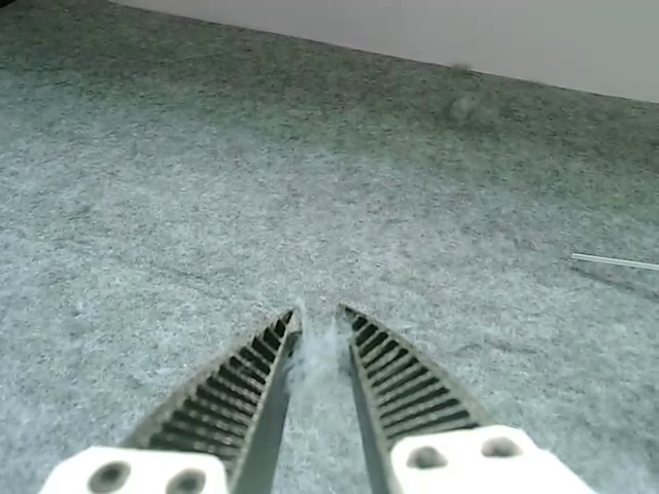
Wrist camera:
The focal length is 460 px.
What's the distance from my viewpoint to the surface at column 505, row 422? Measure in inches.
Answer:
The surface at column 505, row 422 sits about 7.9 in away.
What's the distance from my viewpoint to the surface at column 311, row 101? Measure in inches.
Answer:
The surface at column 311, row 101 sits about 14.7 in away.
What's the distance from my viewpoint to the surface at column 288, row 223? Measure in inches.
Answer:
The surface at column 288, row 223 sits about 10.9 in away.
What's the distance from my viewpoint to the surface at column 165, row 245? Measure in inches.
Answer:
The surface at column 165, row 245 sits about 10.3 in away.
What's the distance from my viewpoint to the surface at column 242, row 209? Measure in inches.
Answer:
The surface at column 242, row 209 sits about 11.1 in away.
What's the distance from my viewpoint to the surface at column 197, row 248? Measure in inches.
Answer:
The surface at column 197, row 248 sits about 10.2 in away.
